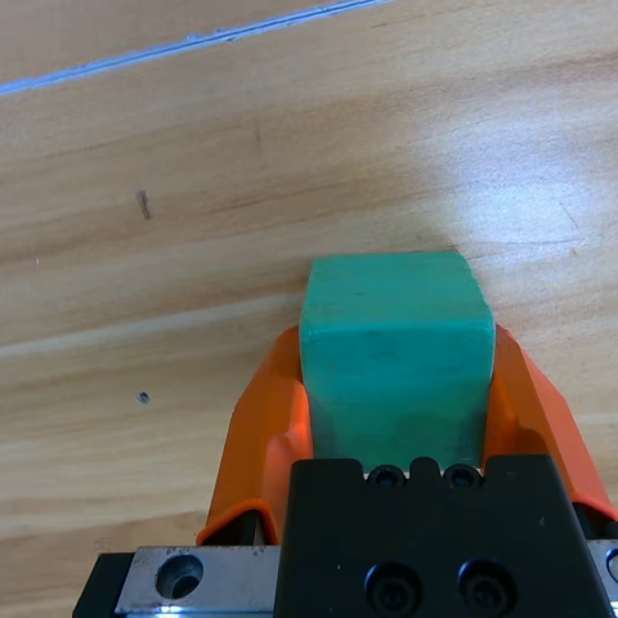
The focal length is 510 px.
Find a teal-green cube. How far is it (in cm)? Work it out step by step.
Position in the image: (395, 325)
Edge pixels: (302, 365), (494, 357)
Size in pixels = √((494 − 302)² + (365 − 357)²) = 192 px
Actual size ≈ 4.0 cm
Depth = focal length × actual size / size in pixels = 510 × 4.0 / 192 = 10.6 cm
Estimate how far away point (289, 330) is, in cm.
13.7
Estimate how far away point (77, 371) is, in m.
0.157
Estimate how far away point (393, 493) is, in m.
0.073
